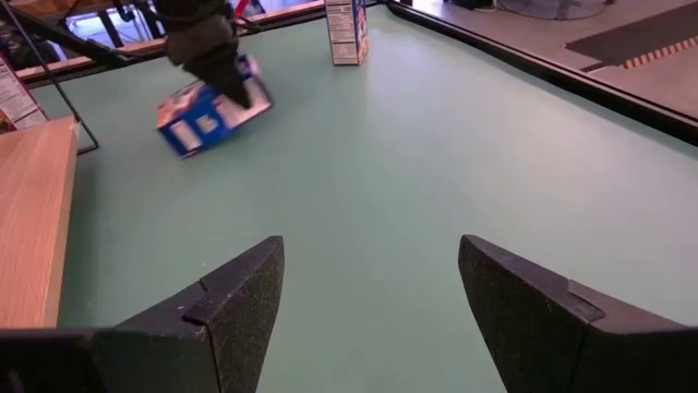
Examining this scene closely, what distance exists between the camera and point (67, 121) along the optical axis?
39.2 centimetres

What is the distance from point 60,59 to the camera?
66.4cm

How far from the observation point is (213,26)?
1.064ft

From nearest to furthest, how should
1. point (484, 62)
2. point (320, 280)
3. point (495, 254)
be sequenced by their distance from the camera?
point (495, 254)
point (320, 280)
point (484, 62)

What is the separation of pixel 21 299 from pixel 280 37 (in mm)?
575

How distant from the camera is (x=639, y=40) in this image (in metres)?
1.885

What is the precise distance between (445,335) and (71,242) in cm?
33.0

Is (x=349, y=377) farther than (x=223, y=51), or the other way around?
(x=223, y=51)

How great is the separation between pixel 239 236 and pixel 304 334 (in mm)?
111

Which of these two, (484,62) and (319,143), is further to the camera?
(484,62)

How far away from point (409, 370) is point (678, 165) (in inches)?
12.10

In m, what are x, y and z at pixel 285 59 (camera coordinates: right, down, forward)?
(-0.100, -0.220, 0.585)

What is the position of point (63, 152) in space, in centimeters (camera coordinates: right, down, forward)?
(-27.4, -4.1, 34.5)

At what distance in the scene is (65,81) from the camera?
0.617 metres

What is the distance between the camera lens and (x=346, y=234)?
29.8cm

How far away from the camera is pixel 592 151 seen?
0.343 meters

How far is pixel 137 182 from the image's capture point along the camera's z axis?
1.249 feet

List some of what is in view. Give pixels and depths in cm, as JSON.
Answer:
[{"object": "box", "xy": [207, 118], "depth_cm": 38.7}]
